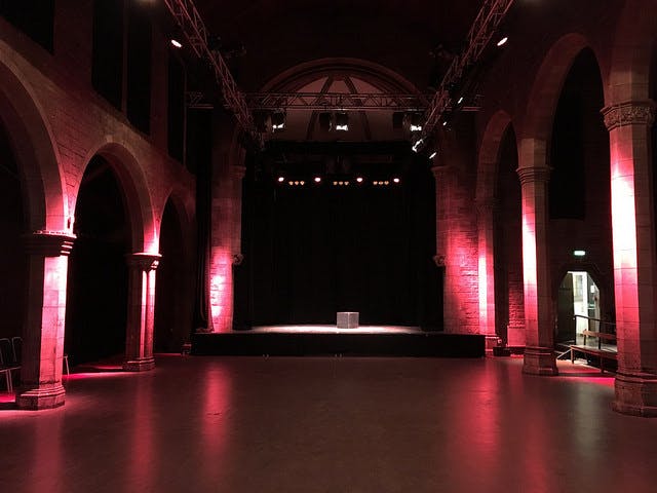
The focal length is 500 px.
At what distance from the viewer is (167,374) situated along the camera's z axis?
9555 mm

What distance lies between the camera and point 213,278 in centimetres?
1359

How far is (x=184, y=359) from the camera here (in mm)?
11664

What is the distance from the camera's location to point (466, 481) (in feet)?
13.2

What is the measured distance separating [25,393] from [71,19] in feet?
17.3

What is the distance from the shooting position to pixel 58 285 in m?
6.93

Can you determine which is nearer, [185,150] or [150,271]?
[150,271]

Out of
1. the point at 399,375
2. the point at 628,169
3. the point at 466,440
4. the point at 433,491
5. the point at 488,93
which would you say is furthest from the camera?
the point at 488,93

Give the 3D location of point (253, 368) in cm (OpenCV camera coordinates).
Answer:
(-156, 251, 1034)

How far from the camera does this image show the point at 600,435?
5410 mm

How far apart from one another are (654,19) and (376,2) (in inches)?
331

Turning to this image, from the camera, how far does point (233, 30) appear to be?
518 inches

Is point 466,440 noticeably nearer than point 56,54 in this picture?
Yes

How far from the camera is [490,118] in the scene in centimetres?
1209

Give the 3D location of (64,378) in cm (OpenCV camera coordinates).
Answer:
(-480, 239, 909)

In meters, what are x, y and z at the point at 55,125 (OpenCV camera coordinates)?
(-3.70, -1.64, 6.79)

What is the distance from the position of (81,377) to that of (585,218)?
501 inches

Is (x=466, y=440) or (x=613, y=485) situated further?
(x=466, y=440)

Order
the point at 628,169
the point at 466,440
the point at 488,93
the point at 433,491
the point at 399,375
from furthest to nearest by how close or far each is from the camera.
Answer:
the point at 488,93
the point at 399,375
the point at 628,169
the point at 466,440
the point at 433,491

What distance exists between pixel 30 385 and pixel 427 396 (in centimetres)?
550

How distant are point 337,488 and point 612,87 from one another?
6.28 meters

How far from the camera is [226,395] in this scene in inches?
294

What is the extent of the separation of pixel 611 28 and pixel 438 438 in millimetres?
5897
